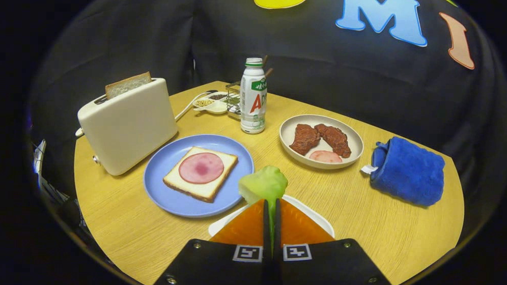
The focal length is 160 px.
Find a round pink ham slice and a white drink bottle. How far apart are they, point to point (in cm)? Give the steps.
Round pink ham slice: at (201, 168), depth ≈ 26.3 cm
White drink bottle: at (253, 96), depth ≈ 36.2 cm
Difference across the image ≈ 18.5 cm
Depth difference = 36.2 - 26.3 = 9.9 cm
Distance = √(difference across the image² + depth difference²) = √(18.5² + 9.9²) = 21.0 cm
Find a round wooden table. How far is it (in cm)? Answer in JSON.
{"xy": [378, 221], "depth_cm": 18.8}
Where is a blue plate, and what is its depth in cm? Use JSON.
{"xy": [164, 196], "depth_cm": 21.2}
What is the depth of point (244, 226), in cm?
9.1
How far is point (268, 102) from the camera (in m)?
0.615
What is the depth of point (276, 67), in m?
0.648
